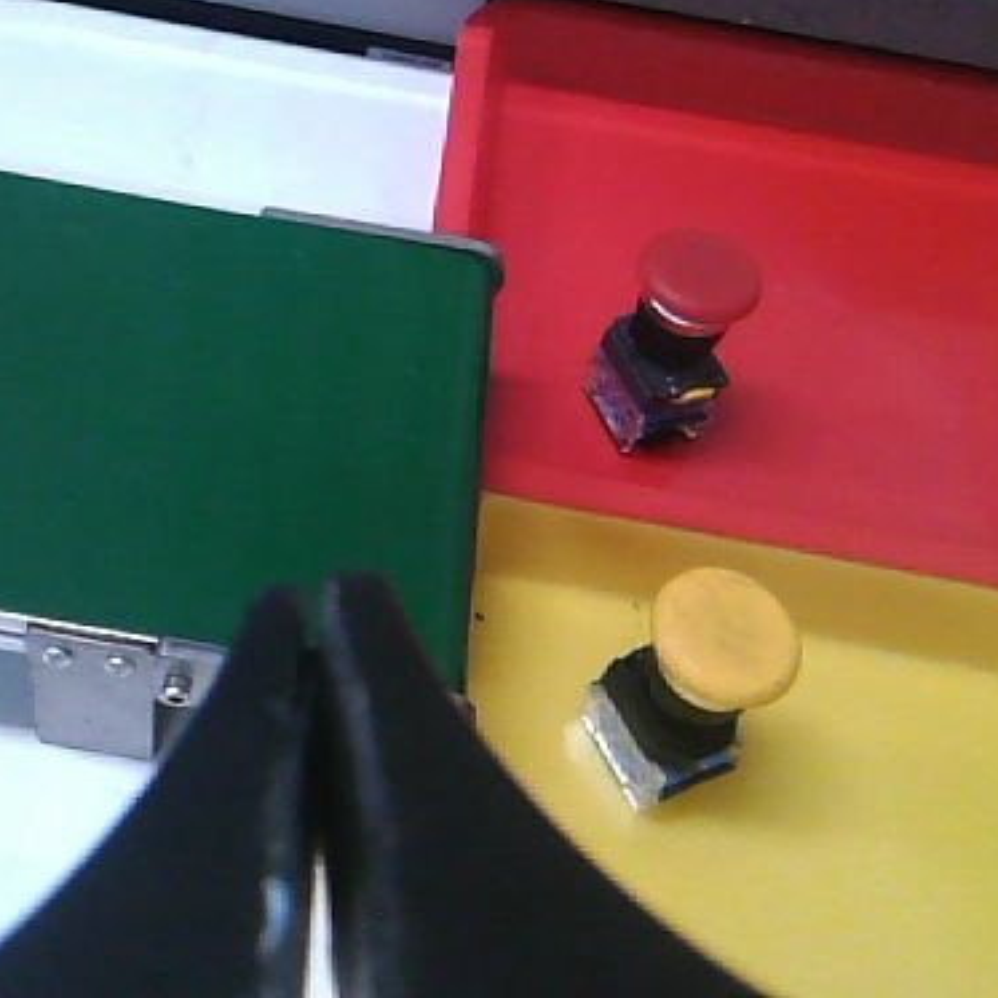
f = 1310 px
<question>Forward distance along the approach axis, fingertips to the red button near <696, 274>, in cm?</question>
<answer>Estimated 29.4 cm.</answer>
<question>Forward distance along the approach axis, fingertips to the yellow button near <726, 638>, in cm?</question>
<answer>Estimated 18.9 cm.</answer>
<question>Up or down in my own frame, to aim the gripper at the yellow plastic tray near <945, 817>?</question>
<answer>In the gripper's own frame, pointing straight at the yellow plastic tray near <945, 817> requires the gripper to move down.</answer>
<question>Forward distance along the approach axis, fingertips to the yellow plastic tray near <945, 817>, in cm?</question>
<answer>Estimated 21.7 cm.</answer>
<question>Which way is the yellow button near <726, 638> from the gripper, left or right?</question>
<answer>Looks like right.</answer>
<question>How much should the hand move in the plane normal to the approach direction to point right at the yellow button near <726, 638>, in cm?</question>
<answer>The sideways and vertical offset from the gripper's axis to the yellow button near <726, 638> is 10.1 cm to the right and 12.1 cm down.</answer>
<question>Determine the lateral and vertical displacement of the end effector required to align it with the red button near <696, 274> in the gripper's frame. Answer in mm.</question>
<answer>In gripper coordinates, pointing the fingers straight at the red button near <696, 274> calls for a shift of 115 mm to the right and 59 mm down.</answer>
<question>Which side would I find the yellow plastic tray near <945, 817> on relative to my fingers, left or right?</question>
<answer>The answer is right.</answer>
